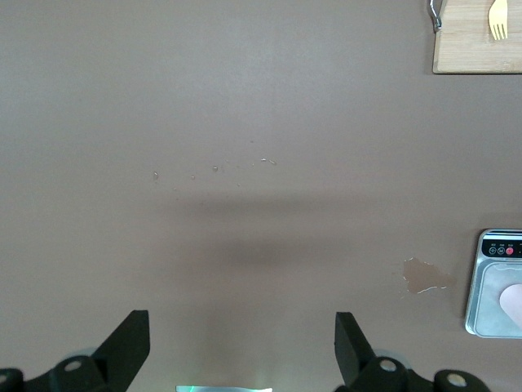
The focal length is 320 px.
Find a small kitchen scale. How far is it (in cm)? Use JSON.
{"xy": [493, 314], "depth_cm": 55.3}
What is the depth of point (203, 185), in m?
0.545
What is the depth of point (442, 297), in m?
0.587
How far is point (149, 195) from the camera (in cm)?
55.1
